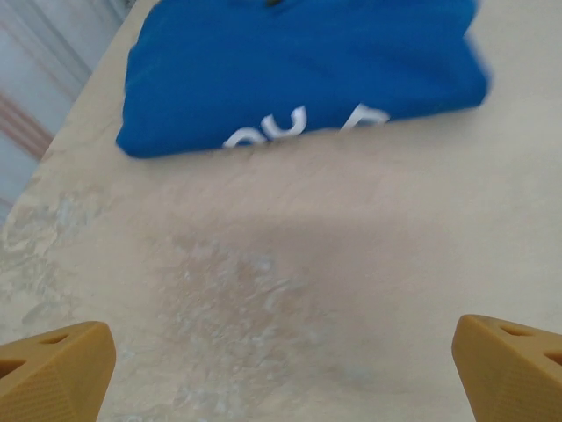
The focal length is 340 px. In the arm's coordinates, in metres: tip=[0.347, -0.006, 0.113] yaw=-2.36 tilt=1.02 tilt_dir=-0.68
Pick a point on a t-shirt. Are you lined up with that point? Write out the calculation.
T-shirt: at (299, 74)
Where the gripper would land, going straight down: (312, 374)
Offset right in the picture ~ 0.003 m
Offset up in the picture ~ 0.183 m
Picture right, in the arm's axes = (cos(yaw), sin(yaw)) = (cos(-2.36), sin(-2.36)) = (-0.710, -0.704)
Picture up, in the arm's axes = (-sin(yaw), cos(yaw)) = (0.704, -0.710)
Move = offset right * picture right + offset up * picture up = 0.003 * (-0.710, -0.704) + 0.183 * (0.704, -0.710) = (0.127, -0.132) m
Target = tip + move = (0.347, -0.006) + (0.127, -0.132) = (0.474, -0.138) m
Distance to move = sqrt(0.127**2 + (-0.132)**2) = 0.183 m
Lined up (within 0.02 m)? 0.183 >= 0.02, so no
